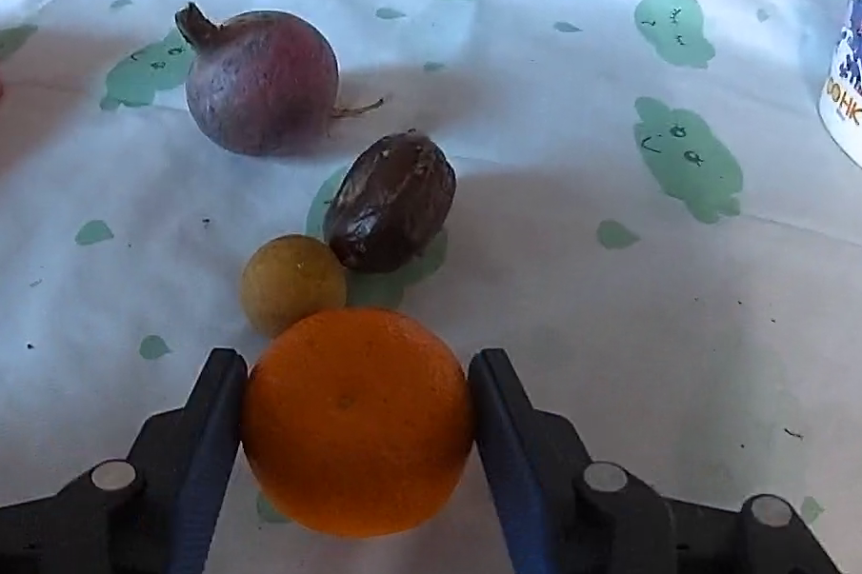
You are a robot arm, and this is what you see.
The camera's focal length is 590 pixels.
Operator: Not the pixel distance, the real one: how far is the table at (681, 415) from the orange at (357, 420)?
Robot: approximately 0.089 meters
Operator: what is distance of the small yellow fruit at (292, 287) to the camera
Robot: approximately 0.139 meters
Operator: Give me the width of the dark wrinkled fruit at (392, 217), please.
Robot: approximately 0.039 meters
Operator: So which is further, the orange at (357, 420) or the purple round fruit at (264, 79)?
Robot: the purple round fruit
